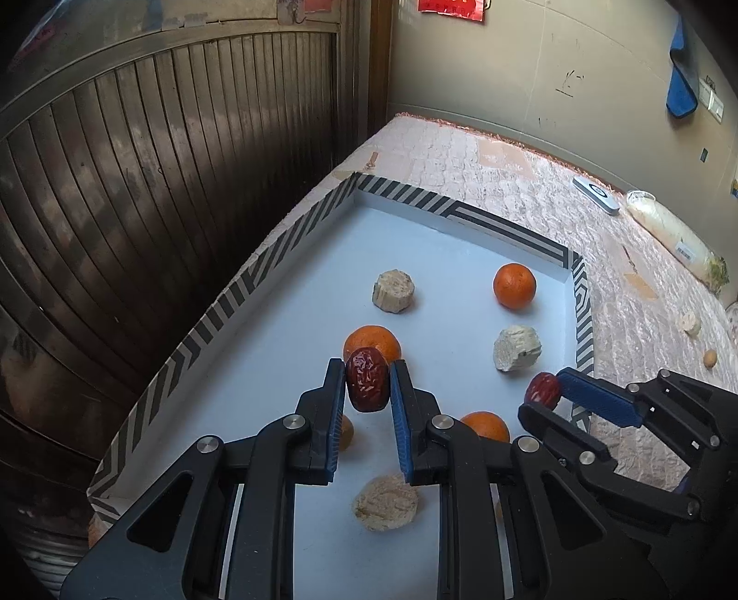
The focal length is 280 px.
Give me the range from the camera to pixel (x=270, y=272).
Approximately 0.188 m
distance camera pixel (x=529, y=239)
Approximately 0.211 m
Is it pixel (x=267, y=357) or pixel (x=351, y=240) that's closer to the camera?
Pixel (x=267, y=357)
Need depth of pixel (x=272, y=165) from the camera.
Approximately 0.388 m
